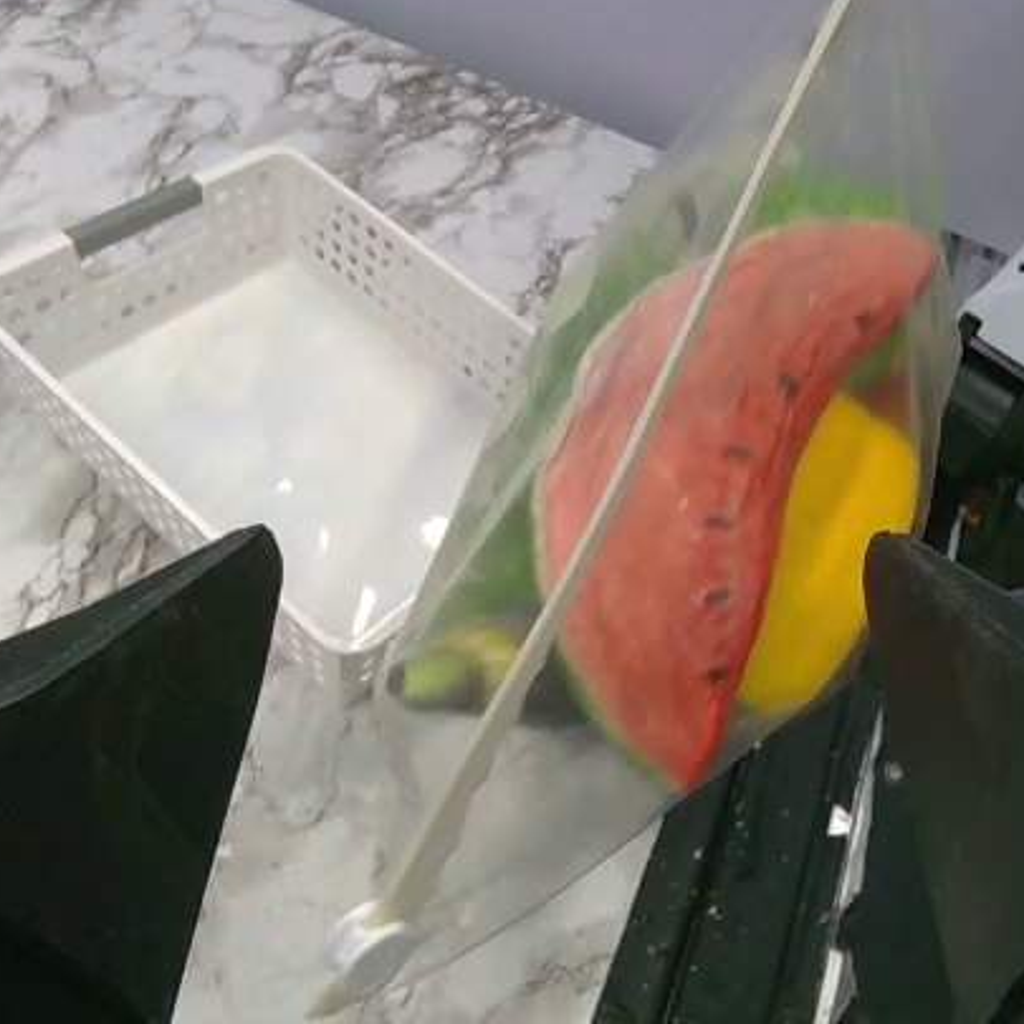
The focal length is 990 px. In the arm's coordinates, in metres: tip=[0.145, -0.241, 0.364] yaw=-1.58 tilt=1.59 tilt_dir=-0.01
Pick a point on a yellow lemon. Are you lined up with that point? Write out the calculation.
Yellow lemon: pixel (855, 481)
Spot straight below the gripper: (436, 1021)
Error right in the picture ≈ 0.075 m
Error up in the picture ≈ 0.062 m
Picture right, in the arm's axes = (cos(yaw), sin(yaw)) = (cos(-1.58), sin(-1.58)) = (-0.009, -1.000)
Picture up, in the arm's axes = (-sin(yaw), cos(yaw)) = (1.000, -0.009)
Move = error right × picture right + error up × picture up = 0.075 × (-0.009, -1.000) + 0.062 × (1.000, -0.009) = (0.061, -0.076) m
Goal = tip + move = (0.145, -0.241) + (0.061, -0.076) = (0.206, -0.317) m
Distance to move = √(0.061² + (-0.076)²) = 0.097 m
Lined up (within 0.02 m)? 0.097 ≥ 0.02, so no
